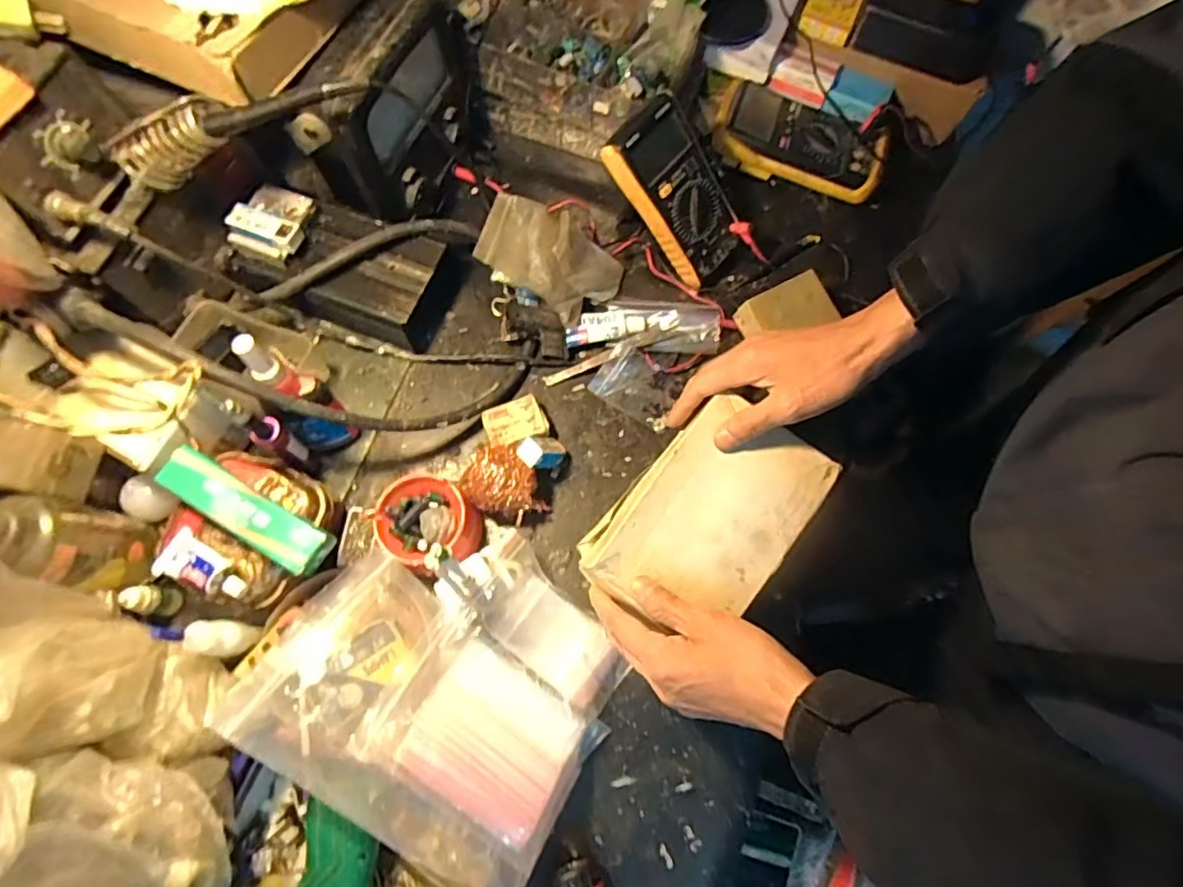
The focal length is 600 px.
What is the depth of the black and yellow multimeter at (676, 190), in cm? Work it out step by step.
Endpoints: (630, 117), (727, 259)
Real size ~ 16.9 cm
Size in pixels = sqrt((727 - 630)**2 + (259 - 117)**2) = 172 px
Distance from the camera = focal length * real size / size in pixels = 600 * 16.9 / 172 = 59.0 cm
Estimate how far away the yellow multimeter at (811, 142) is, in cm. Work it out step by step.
Endpoints: (716, 115), (883, 177)
Real size ~ 19.9 cm
Size in pixels = sqrt((883 - 716)**2 + (177 - 115)**2) = 178 px
Distance from the camera = focal length * real size / size in pixels = 600 * 19.9 / 178 = 67.1 cm
